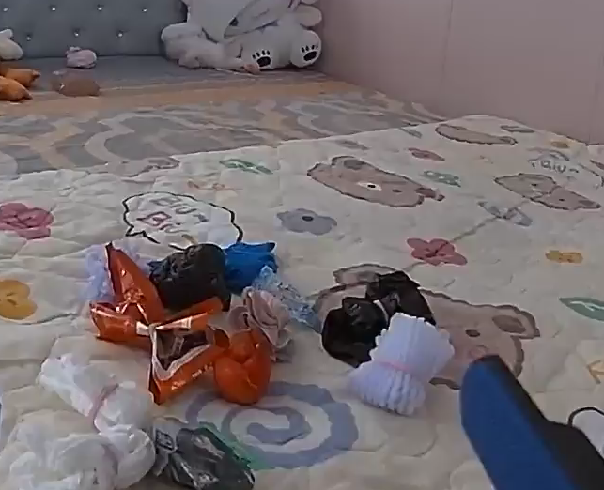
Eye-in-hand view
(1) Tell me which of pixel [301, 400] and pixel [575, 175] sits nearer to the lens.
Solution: Pixel [301, 400]
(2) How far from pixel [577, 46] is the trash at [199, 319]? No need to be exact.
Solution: 168 centimetres
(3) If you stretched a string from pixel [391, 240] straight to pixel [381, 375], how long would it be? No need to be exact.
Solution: 37 centimetres
